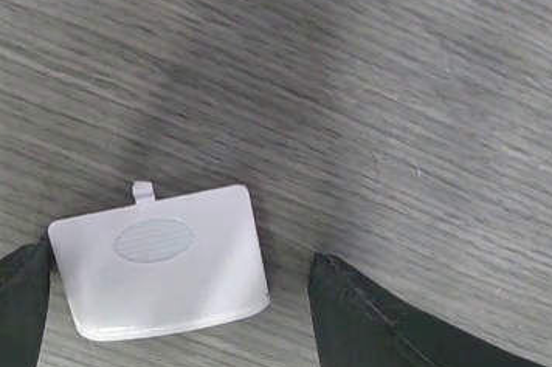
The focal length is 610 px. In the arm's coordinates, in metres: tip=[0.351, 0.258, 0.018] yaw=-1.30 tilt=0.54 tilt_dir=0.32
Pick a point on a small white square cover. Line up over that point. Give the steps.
Small white square cover: pixel (149, 267)
Where the gripper would land: (177, 261)
Offset right in the picture ~ -0.007 m
Offset up in the picture ~ 0.001 m
Picture right, in the arm's axes = (cos(yaw), sin(yaw)) = (cos(-1.30), sin(-1.30)) = (0.267, -0.964)
Picture up, in the arm's axes = (-sin(yaw), cos(yaw)) = (0.964, 0.267)
Move = offset right * picture right + offset up * picture up = -0.007 * (0.267, -0.964) + 0.001 * (0.964, 0.267) = (-0.001, 0.007) m
Goal = tip + move = (0.351, 0.258) + (-0.001, 0.007) = (0.350, 0.265) m
Length of the move = sqrt((-0.001)**2 + 0.007**2) = 0.007 m
Lined up before moving (within 0.02 m)? 0.007 < 0.02, so yes
